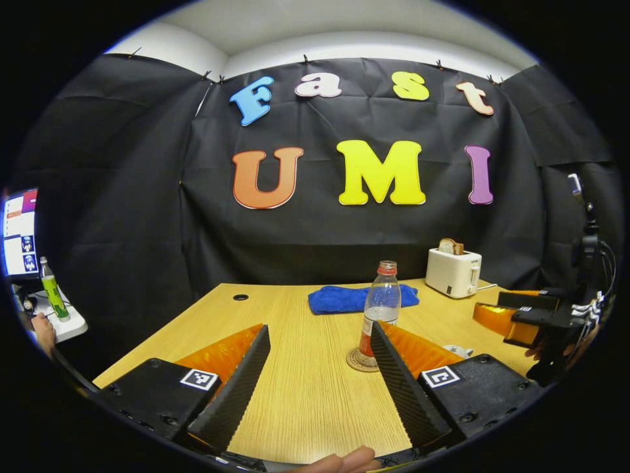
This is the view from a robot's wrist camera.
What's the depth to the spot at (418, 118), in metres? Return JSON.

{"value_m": 0.732}

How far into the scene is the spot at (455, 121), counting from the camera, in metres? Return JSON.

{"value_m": 0.707}

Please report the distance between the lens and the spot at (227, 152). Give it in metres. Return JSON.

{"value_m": 0.781}

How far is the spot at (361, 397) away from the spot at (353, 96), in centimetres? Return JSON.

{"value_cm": 112.2}

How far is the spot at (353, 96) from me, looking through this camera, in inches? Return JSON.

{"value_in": 29.0}

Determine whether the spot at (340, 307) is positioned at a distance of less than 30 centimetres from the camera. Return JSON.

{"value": false}

